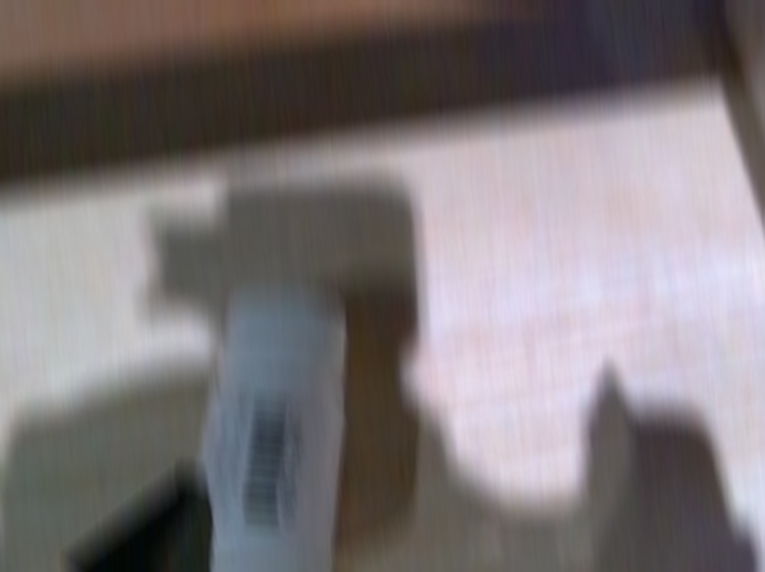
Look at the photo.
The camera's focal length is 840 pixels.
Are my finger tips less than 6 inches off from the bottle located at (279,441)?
yes
